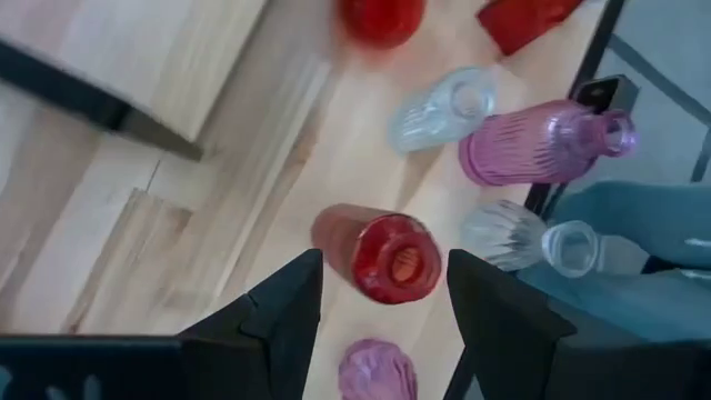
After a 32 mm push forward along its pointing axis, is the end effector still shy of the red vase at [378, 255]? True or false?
true
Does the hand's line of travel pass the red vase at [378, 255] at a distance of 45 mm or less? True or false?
true
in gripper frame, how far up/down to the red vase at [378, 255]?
down by 34 mm
